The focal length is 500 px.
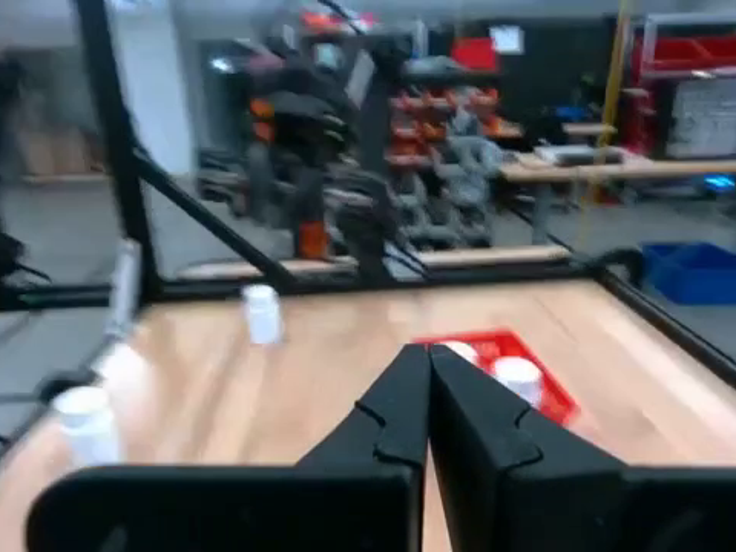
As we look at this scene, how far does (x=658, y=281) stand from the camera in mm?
2628

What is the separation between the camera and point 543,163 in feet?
7.587

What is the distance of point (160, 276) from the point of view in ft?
2.647

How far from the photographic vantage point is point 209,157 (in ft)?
1.647

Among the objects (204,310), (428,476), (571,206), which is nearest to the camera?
(428,476)

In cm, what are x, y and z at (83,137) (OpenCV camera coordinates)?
(-293.5, -143.2, 511.2)

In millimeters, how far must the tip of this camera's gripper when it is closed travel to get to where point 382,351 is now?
519

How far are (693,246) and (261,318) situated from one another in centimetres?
279.9

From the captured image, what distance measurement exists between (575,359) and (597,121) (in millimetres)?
3763

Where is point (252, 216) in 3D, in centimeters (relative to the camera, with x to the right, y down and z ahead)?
(-11.0, -5.6, 47.1)

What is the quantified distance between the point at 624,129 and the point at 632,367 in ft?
12.313

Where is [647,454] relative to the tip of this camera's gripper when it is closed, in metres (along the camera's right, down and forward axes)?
(0.232, 0.137, 0.315)

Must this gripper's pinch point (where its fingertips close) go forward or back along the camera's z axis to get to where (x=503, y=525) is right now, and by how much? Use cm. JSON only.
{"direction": "back", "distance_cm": 5.0}

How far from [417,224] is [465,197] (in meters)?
0.254

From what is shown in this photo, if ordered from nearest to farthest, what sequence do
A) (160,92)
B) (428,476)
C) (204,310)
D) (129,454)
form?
(428,476)
(129,454)
(204,310)
(160,92)

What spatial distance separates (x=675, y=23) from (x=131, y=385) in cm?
454.8

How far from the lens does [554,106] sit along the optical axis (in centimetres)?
370.5

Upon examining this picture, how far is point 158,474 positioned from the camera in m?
0.035

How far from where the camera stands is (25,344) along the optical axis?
2.596m

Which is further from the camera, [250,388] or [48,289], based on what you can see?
[48,289]

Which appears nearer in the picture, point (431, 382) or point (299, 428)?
point (431, 382)

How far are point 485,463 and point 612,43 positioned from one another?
4.343 m

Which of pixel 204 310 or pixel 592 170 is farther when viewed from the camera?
pixel 592 170

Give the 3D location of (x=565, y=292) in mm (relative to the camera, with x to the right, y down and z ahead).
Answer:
(303, 25, 757)

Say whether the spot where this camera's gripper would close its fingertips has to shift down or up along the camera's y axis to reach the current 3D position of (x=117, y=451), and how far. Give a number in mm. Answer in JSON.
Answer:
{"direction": "down", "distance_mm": 140}

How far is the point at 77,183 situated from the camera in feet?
17.567

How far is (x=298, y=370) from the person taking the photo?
591 mm
